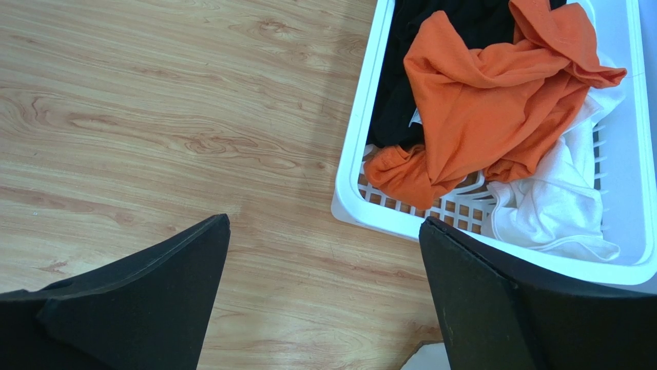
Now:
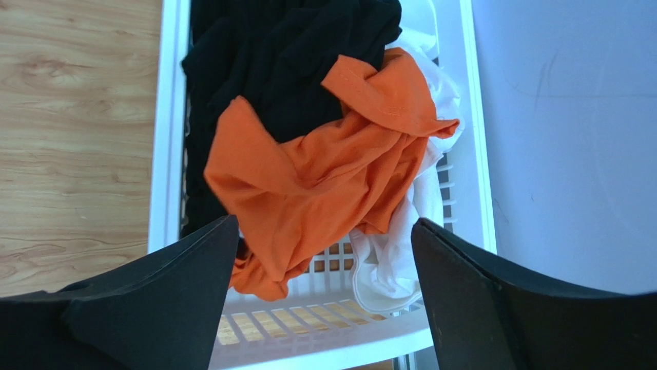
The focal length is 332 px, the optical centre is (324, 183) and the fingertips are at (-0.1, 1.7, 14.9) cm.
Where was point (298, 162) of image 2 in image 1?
[478, 63]
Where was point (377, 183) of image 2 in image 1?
[533, 116]
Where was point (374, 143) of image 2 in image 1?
[545, 61]
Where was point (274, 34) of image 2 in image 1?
out of view
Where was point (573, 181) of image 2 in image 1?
out of view
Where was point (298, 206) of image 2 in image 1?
[464, 110]
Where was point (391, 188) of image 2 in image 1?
[543, 131]
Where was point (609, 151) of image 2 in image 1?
out of view
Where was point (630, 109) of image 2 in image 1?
out of view
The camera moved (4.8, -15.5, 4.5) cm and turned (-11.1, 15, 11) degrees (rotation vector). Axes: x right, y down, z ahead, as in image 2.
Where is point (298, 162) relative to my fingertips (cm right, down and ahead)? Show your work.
Match in image 1: (478, 63)
Lens distortion: small
With the camera's turn undone = (478, 63) rotated by (11.1, -15, -11) degrees = (360, -24)
Parallax in y = -24 − 162 = -186 px
Pixels from centre = -24 − 183 = -207 px
Depth = (focal length × move down − pixels from centre × move ahead) ÷ parallax = (332 × (-15.5) − (-207) × 4.5) ÷ (-186) = (-5146 − (-931.5)) ÷ (-186) = -4214.5 ÷ (-186) = 22.7 cm
Right of the camera = (x − centre x) × depth ÷ focal length = (298 − 324) × 22.7 ÷ 332 = -1.8 cm
Down from the camera = (y − centre y) × depth ÷ focal length = (162 − 183) × 22.7 ÷ 332 = -1.4 cm
From the fingertips = (right, down, depth) − fingertips = (-1.8, -1.4, 22.7) − (-0.1, 1.7, 14.9) = (-1.7, -3.1, 7.8) cm
Would the fingertips close on that exact spot? no
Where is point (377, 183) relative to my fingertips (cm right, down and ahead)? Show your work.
Match in image 1: (533, 116)
Lens distortion: small
With the camera's turn undone = (533, 116) rotated by (11.1, -15, -11) degrees = (415, 28)
Parallax in y = 28 − 183 = -155 px
Pixels from centre = 28 − 183 = -155 px
Depth = (focal length × move down − pixels from centre × move ahead) ÷ parallax = (332 × (-15.5) − (-155) × 4.5) ÷ (-155) = (-5146 − (-697.5)) ÷ (-155) = -4448.5 ÷ (-155) = 28.7 cm
Right of the camera = (x − centre x) × depth ÷ focal length = (377 − 324) × 28.7 ÷ 332 = 4.6 cm
Down from the camera = (y − centre y) × depth ÷ focal length = (183 − 183) × 28.7 ÷ 332 = 0.0 cm
From the fingertips = (right, down, depth) − fingertips = (4.6, 0.0, 28.7) − (-0.1, 1.7, 14.9) = (4.7, -1.7, 13.8) cm
Would the fingertips close on that exact spot? no
